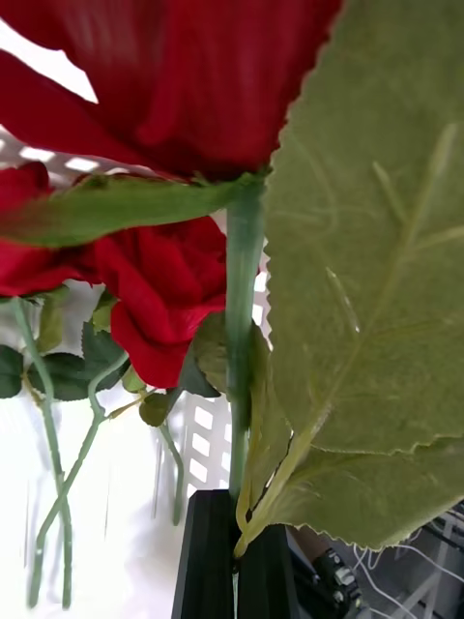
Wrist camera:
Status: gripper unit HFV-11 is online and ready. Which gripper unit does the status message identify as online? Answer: The status message identifies gripper unit HFV-11 as online.
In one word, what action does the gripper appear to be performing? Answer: Grasping
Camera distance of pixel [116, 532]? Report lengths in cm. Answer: 31.5
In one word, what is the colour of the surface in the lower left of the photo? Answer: White
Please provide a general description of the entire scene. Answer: Dark gripper jaws at the bottom of the view are closed around the green stem of a red flower with a large serrated leaf. Other red flowers with green stems and leaves appear on the left, against a white background with perforated white sections. Thin cables and dark equipment are visible in the lower right corner.
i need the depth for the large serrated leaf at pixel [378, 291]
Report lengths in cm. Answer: 5.9
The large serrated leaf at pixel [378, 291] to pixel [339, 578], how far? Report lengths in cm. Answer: 67.2
